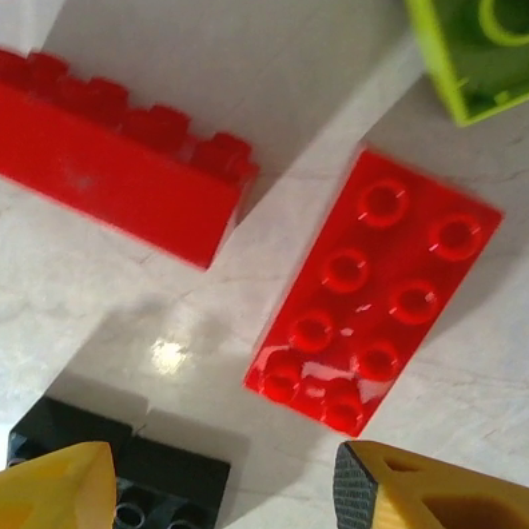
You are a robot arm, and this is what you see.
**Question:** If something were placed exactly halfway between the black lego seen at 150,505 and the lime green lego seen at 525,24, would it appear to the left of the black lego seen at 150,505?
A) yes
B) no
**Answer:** B) no

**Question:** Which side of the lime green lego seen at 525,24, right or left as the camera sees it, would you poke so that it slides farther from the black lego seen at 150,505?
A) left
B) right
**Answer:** A) left

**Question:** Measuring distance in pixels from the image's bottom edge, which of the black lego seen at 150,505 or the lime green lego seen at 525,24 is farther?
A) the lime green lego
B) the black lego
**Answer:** A) the lime green lego

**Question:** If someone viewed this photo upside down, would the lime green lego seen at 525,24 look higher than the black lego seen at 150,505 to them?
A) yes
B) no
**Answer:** B) no

